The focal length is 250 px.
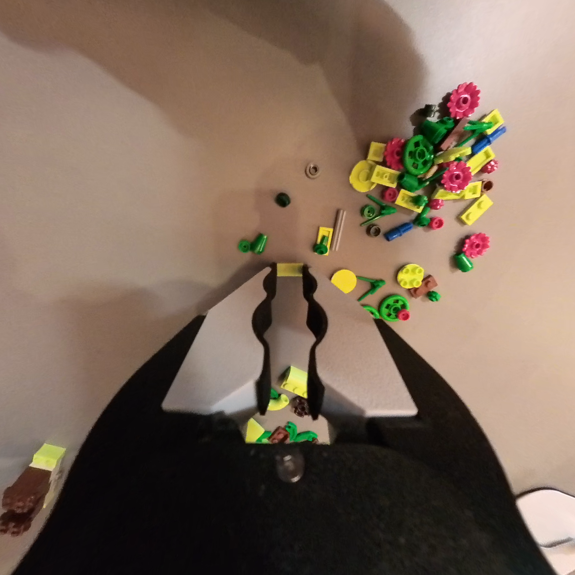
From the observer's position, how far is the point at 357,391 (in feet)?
0.221

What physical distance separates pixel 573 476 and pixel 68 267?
0.455m

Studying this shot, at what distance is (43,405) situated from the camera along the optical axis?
0.618ft

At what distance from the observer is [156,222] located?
0.145 m

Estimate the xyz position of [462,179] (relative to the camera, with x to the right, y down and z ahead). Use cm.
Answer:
(9.3, -5.7, 13.3)

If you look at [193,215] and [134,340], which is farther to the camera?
[134,340]

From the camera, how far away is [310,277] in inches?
4.71

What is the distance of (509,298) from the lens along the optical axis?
167mm

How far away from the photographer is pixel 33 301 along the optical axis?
0.522 ft

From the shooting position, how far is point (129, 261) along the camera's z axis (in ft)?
0.499

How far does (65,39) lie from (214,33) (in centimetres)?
6.6

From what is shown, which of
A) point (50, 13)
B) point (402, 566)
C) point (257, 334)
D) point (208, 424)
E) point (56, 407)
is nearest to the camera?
point (402, 566)

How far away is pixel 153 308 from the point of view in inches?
6.43

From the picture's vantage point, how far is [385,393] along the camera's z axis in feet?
0.219

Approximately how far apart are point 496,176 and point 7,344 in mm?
320

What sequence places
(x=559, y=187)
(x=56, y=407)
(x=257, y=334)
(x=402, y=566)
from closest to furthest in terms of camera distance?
(x=402, y=566), (x=257, y=334), (x=559, y=187), (x=56, y=407)

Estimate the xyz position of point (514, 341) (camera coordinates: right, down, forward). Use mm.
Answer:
(163, 39, 179)

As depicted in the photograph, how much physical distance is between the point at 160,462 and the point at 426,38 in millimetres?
188

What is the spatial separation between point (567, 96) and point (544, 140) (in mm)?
20

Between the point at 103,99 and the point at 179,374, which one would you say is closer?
the point at 179,374

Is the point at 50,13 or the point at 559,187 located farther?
the point at 559,187

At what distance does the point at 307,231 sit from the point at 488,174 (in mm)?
105

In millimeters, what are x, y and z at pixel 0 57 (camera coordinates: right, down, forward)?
(-130, -104, 117)
